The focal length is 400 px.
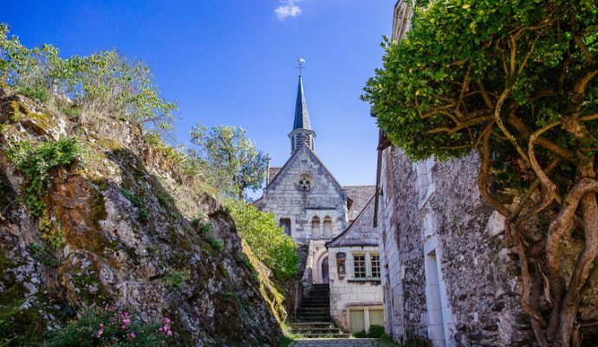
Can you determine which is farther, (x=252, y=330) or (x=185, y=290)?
(x=252, y=330)

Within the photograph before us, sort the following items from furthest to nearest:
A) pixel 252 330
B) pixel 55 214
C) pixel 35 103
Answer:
pixel 252 330
pixel 35 103
pixel 55 214

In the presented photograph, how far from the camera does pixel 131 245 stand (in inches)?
217

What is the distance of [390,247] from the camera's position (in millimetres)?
11719

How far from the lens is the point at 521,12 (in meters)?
3.48

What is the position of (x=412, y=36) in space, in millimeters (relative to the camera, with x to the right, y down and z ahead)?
(1189, -1444, 4230)

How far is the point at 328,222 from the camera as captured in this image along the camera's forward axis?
2808cm

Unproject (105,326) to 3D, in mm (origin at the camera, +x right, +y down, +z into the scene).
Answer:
(-2022, 1597, 4203)

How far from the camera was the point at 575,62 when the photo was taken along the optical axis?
176 inches

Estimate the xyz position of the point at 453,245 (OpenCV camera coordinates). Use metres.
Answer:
(2.48, 1.16, 6.45)

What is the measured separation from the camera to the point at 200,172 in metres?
11.5

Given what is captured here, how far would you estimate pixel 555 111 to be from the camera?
4.46m

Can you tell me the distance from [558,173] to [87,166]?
6303mm

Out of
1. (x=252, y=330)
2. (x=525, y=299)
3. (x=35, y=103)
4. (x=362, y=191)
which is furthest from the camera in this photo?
(x=362, y=191)

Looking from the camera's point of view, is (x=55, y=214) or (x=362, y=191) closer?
(x=55, y=214)

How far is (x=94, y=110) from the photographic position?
24.8 feet

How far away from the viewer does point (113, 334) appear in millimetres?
4180

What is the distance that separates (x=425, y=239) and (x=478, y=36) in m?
5.08

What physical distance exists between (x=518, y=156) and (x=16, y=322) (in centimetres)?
589

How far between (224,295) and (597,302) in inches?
216

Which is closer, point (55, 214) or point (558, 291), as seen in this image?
point (558, 291)

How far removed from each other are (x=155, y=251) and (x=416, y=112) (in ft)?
13.3

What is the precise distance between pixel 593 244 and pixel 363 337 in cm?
1186
